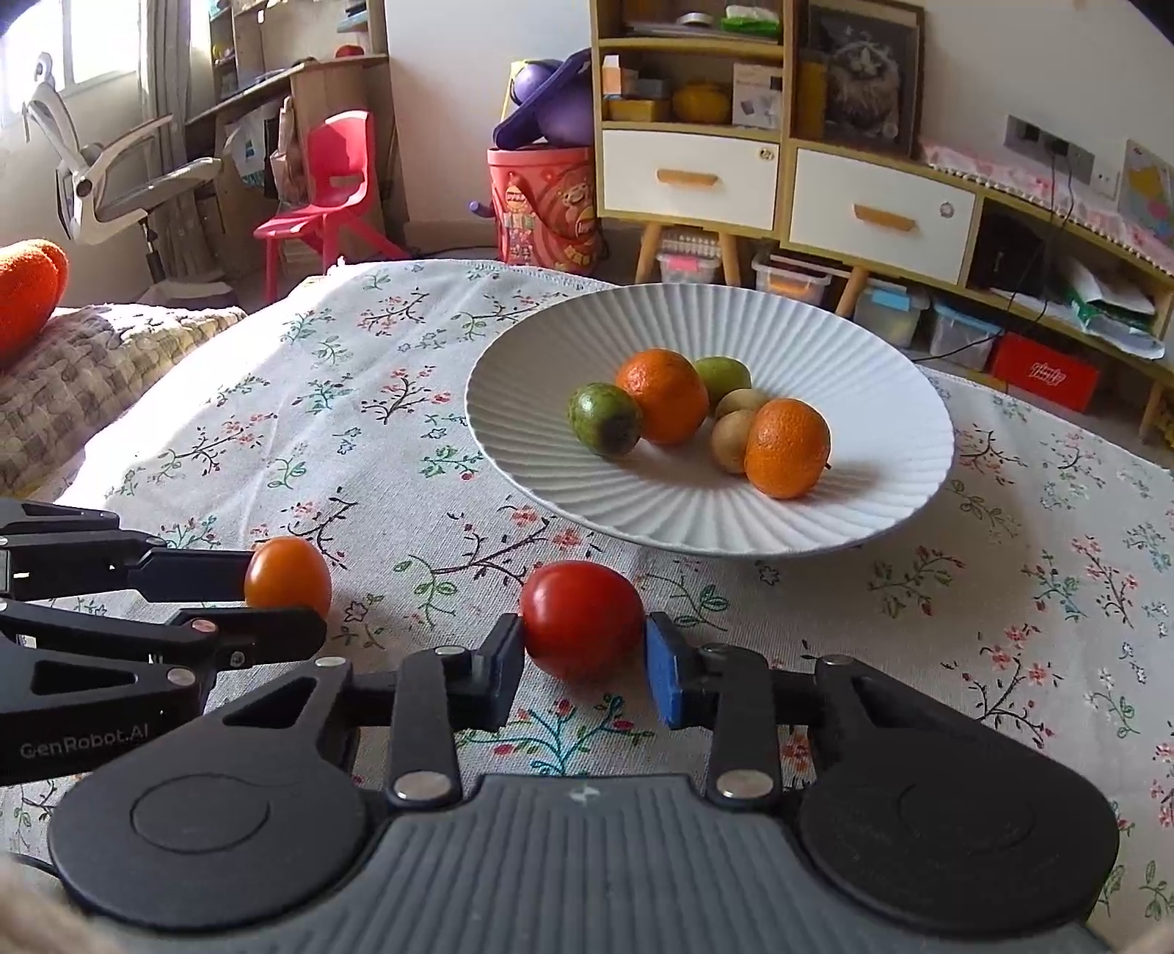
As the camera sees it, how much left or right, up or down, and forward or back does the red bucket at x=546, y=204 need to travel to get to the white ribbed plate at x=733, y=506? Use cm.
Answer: 13.5 to the right, then 65.0 down, then 88.5 back
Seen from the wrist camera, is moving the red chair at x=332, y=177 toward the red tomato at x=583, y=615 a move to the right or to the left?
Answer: right
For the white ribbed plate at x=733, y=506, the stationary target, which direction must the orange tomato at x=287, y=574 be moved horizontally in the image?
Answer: right
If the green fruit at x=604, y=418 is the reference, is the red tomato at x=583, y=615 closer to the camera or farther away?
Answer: closer
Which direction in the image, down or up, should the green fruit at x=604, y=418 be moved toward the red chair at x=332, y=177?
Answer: up
